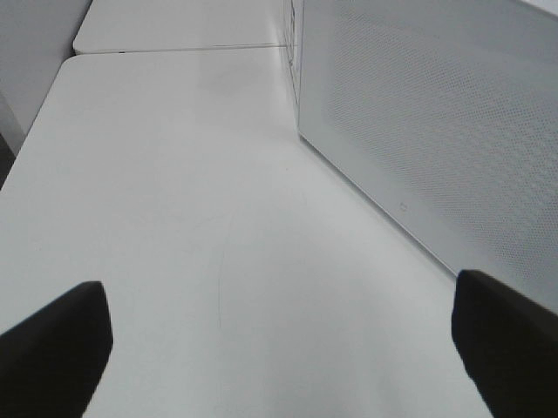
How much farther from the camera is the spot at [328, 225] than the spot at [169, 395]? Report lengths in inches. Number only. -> 4.4
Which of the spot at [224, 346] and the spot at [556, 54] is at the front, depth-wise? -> spot at [556, 54]
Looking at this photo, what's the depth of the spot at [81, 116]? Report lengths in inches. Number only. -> 22.9
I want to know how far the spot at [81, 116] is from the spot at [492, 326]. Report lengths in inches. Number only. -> 23.1
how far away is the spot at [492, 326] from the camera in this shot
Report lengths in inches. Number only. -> 4.0
